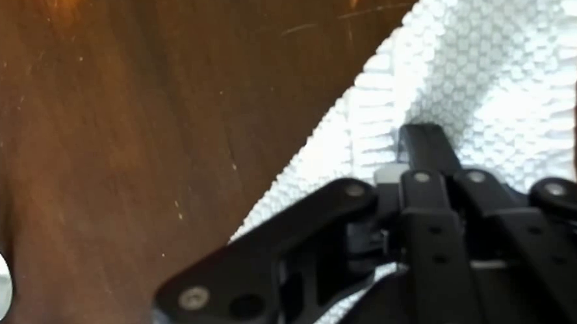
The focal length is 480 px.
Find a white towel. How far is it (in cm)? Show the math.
Pixel: (473, 70)
Edges: (393, 32), (574, 175)
Apparent span = sqrt((574 - 393)^2 + (175 - 32)^2) = 231 px
True span ≈ 7.8 cm
Depth = focal length * true span / apparent span = 480 * 7.8 / 231 = 16.2 cm
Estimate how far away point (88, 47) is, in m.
0.190
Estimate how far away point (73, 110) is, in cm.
19.6
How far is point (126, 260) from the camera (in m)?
0.203
